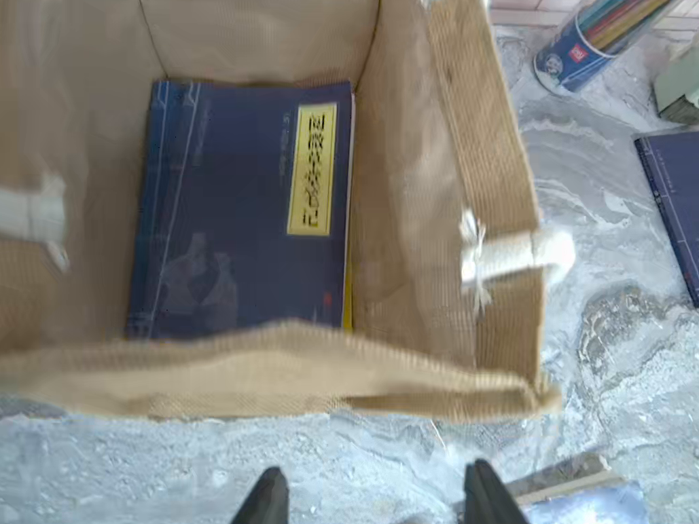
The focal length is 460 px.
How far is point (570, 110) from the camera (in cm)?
50.8
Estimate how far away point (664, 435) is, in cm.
41.4
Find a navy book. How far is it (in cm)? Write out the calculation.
Position in the image: (240, 239)
Edges: (140, 205), (347, 216)
Span in the image = √((347 − 140)² + (216 − 205)²) = 207 px
Physical span ≈ 14.3 cm
Depth = focal length × physical span / span in the image = 460 × 14.3 / 207 = 31.8 cm
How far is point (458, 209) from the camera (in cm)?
20.2
